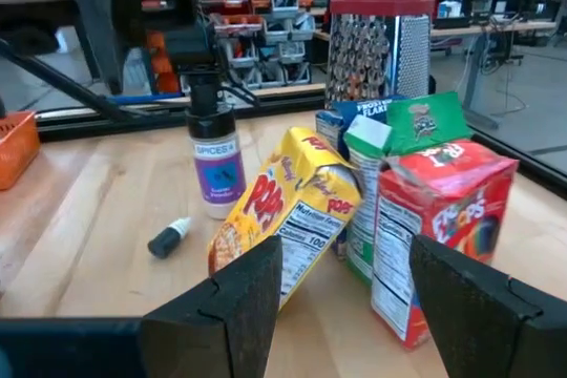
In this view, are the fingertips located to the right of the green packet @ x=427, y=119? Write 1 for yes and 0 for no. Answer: 0
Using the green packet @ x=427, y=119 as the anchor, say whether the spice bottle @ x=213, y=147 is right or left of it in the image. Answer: left
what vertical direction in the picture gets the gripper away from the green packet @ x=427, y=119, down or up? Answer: down
